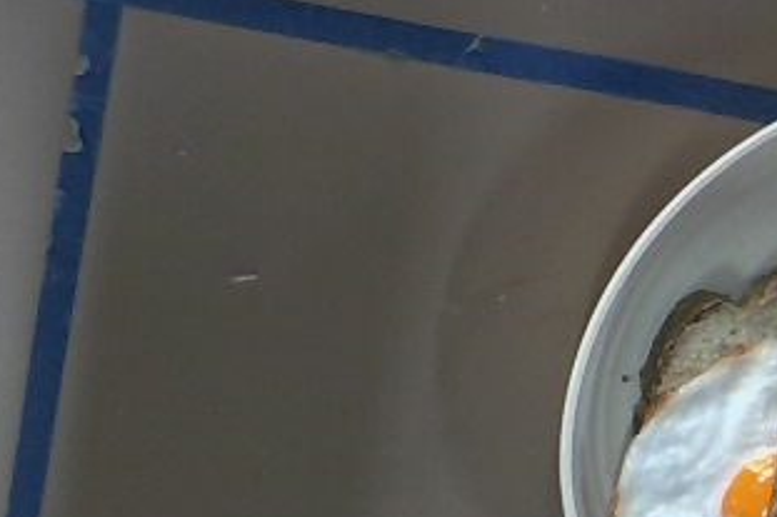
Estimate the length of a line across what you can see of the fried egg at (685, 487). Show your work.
True span ≈ 4.2 cm
Endpoints: (619, 484), (771, 493)
Span in the image = sqrt((771 - 619)^2 + (493 - 484)^2) = 152 px
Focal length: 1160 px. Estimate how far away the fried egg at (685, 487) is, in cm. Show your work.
Depth = focal length * true span / span in the image = 1160 * 4.2 / 152 = 32.1 cm
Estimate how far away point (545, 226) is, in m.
0.335
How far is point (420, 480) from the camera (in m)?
0.353
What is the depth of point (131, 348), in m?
0.335
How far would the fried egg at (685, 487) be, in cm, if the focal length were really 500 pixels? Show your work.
Depth = focal length * true span / span in the image = 500 * 4.2 / 152 = 13.8 cm
